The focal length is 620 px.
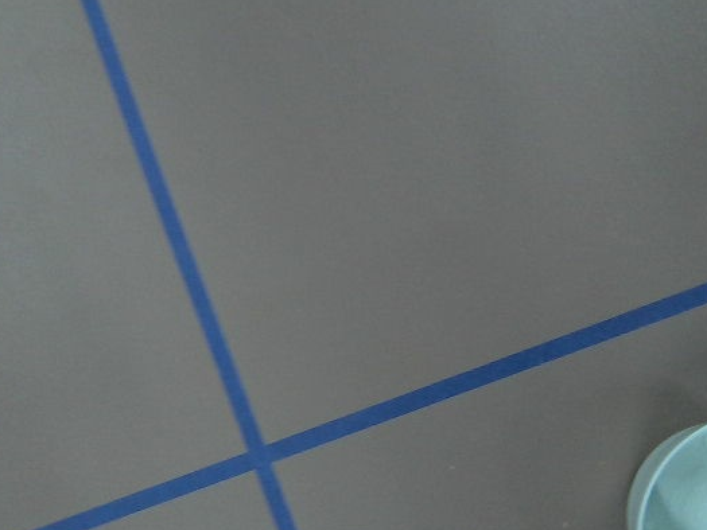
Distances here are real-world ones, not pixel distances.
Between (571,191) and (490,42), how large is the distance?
93 mm

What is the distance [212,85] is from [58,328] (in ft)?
0.533

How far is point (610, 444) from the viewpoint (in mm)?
326

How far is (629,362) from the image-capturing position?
0.329 m

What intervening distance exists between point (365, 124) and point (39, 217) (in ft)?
0.631

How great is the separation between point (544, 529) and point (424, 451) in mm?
74

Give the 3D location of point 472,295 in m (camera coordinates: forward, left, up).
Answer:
(0.337, -0.064, -0.016)

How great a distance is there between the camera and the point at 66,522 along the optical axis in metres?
0.341

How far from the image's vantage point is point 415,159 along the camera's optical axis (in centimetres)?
34.5

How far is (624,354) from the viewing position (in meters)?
0.329

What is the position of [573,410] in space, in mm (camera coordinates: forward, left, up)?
(328, -116, -77)

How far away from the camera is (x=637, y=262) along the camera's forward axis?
1.090ft

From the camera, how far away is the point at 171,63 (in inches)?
14.10

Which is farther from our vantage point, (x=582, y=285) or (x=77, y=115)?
(x=77, y=115)

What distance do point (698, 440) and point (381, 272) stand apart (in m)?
0.185

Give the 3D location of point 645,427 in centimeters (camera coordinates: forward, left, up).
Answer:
(32.5, -15.3, -8.5)

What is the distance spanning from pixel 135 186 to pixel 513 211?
0.210m

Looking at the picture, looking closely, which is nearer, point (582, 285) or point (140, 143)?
point (582, 285)

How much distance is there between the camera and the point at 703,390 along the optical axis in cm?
32.5

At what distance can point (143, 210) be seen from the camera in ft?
1.156
